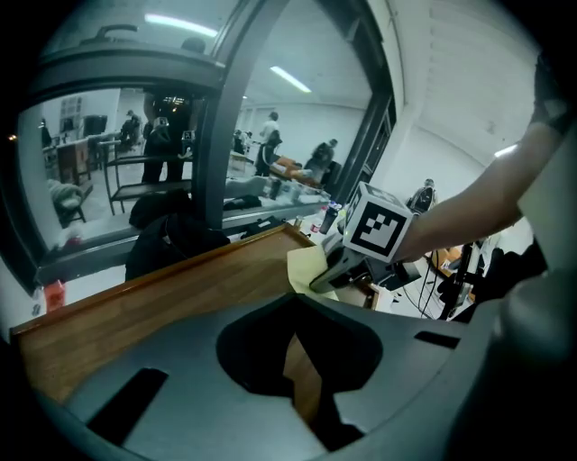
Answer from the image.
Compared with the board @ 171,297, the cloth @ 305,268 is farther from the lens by eleven centimetres.
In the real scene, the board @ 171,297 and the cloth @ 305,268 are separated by twenty-two centimetres, point to point.
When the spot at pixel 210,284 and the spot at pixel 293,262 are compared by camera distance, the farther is the spot at pixel 293,262.
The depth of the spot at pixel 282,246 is thirty-one centimetres.
